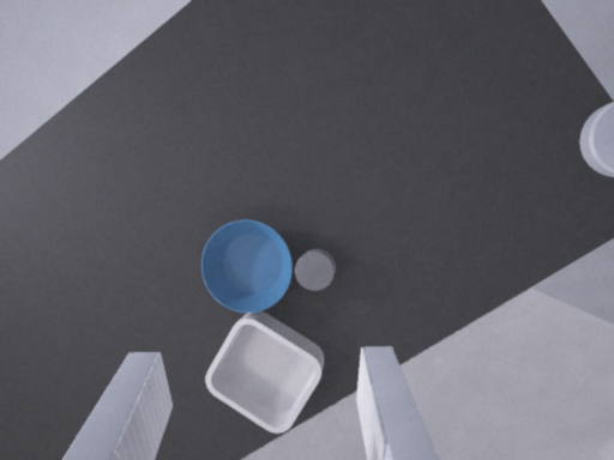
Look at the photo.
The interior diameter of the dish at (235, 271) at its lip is 118 millimeters.
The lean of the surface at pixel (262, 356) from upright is 90°.
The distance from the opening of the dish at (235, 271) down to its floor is 30 millimeters.
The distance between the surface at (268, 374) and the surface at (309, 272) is 164 millimeters.
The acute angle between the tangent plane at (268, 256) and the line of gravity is 90°.
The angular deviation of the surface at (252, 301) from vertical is 31°.
